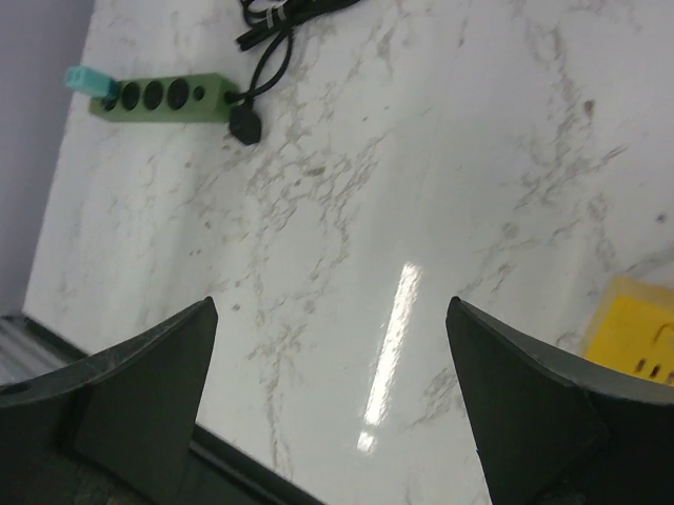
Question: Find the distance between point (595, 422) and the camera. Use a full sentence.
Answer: The picture puts point (595, 422) at a depth of 6.6 cm.

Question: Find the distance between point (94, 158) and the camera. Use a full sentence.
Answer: The picture puts point (94, 158) at a depth of 59.2 cm.

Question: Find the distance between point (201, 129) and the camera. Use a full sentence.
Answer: The picture puts point (201, 129) at a depth of 49.5 cm.

